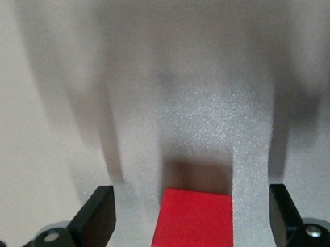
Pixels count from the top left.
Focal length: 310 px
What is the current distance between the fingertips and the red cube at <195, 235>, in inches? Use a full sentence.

Right now, the red cube at <195, 235> is 1.1 inches from the gripper tips.

